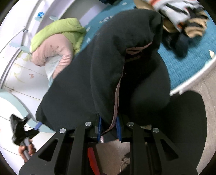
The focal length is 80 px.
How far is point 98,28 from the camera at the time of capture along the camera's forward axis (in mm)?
669

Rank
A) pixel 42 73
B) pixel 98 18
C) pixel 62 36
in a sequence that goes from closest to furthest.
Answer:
pixel 62 36
pixel 98 18
pixel 42 73

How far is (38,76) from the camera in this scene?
97.4 cm

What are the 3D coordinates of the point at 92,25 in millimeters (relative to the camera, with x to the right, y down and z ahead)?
(-182, -752, 780)

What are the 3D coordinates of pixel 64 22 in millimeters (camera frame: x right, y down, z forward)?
(-447, -683, 578)

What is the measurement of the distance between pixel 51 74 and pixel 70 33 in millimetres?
491

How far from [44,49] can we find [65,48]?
22.6 centimetres

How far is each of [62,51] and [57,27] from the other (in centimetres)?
28.4

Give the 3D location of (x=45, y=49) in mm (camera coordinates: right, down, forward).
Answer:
(-589, -367, 558)

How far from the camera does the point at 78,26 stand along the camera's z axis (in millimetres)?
665

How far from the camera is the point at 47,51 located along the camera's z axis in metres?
0.58

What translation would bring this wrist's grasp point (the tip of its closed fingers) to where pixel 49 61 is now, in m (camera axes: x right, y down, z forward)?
(-0.637, -0.331, 0.579)

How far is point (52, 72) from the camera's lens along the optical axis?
769 millimetres

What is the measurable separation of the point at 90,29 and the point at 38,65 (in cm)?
73.3

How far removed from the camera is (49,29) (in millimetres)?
534

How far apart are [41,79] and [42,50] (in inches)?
25.78

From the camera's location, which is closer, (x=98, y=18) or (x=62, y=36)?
(x=62, y=36)

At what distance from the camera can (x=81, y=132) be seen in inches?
2.44

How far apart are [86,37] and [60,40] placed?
0.29 metres

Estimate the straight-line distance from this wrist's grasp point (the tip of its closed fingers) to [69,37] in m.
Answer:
0.81

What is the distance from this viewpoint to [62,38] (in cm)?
58.9

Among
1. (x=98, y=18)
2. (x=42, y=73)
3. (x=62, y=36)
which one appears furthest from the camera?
(x=42, y=73)

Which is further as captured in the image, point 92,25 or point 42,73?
point 42,73

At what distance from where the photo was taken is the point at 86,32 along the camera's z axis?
81.1cm
